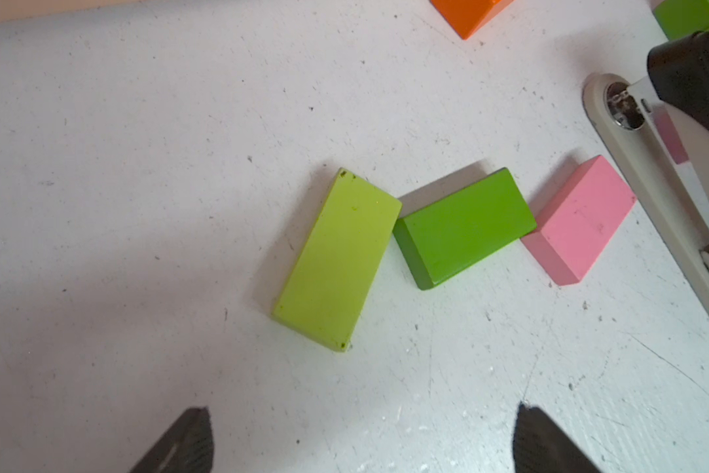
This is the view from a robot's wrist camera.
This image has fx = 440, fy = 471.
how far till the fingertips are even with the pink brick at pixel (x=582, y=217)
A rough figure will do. 11 cm.
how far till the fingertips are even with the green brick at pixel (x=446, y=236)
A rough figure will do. 9 cm.
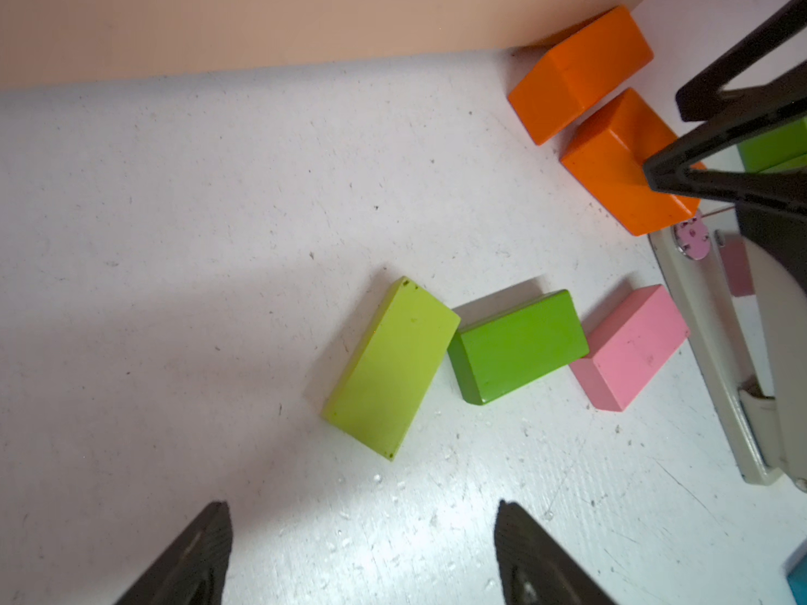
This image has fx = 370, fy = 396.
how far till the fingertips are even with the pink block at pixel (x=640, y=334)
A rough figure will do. 9 cm.
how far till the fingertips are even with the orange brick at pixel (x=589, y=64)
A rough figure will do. 13 cm.
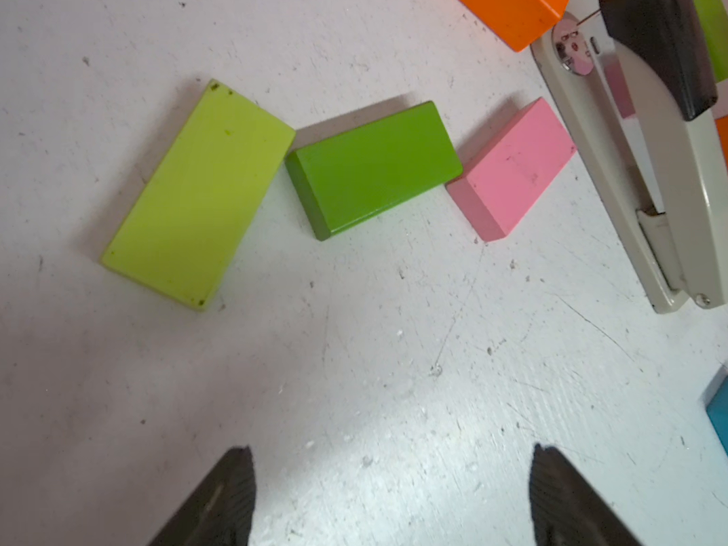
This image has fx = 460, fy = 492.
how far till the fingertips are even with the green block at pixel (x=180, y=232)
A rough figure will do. 5 cm.
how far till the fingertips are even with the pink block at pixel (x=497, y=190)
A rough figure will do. 10 cm.
